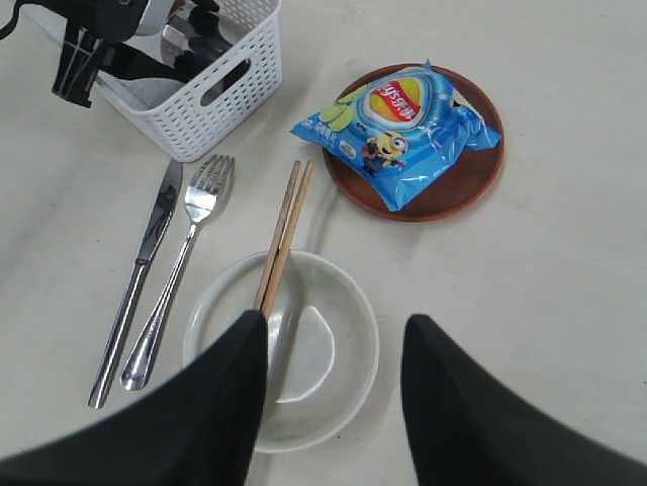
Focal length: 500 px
What is the distance between the camera and point (303, 153)?
[A] 0.230 m [B] 0.436 m
Answer: [B]
What distance separates point (118, 428) from the camera?
[A] 0.021 m [B] 0.066 m [C] 0.038 m [D] 0.117 m
Answer: [B]
distance camera point (367, 455)
[A] 0.737 m [B] 3.373 m [C] 0.344 m [D] 1.577 m
Answer: [C]
Point (24, 165): how much farther than point (154, 410)?
[A] 0.379 m [B] 0.631 m
Answer: [A]
